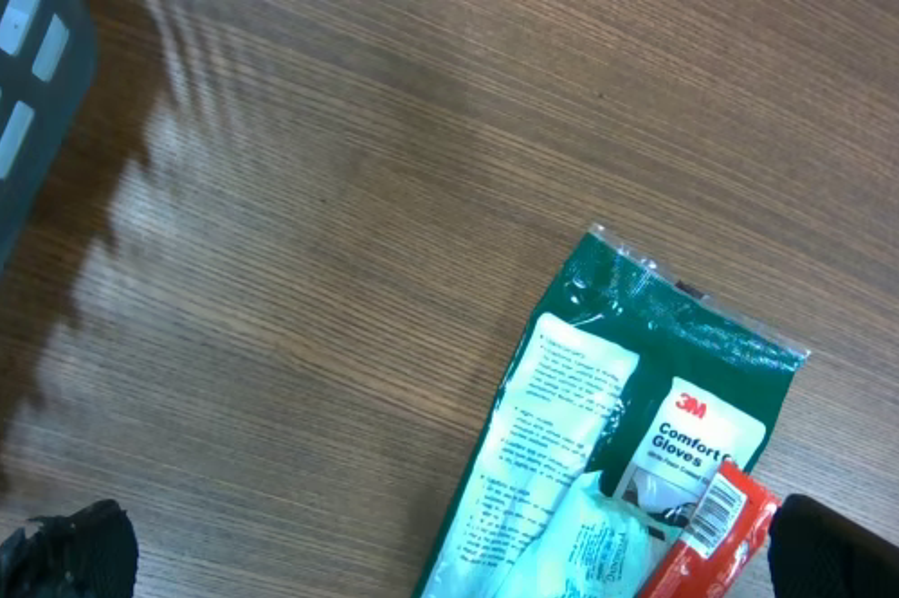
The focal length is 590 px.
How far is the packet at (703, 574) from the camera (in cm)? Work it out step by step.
Physical span ≈ 2.9 cm
Edges: (668, 552), (726, 589)
Span in pixels = √((726 - 668)² + (589 - 552)²) = 69 px
Distance from the camera = focal length · physical span / span in pixels = 590 · 2.9 / 69 = 24.8 cm
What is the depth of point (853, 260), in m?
0.308
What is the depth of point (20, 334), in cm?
24.2
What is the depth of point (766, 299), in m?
0.300
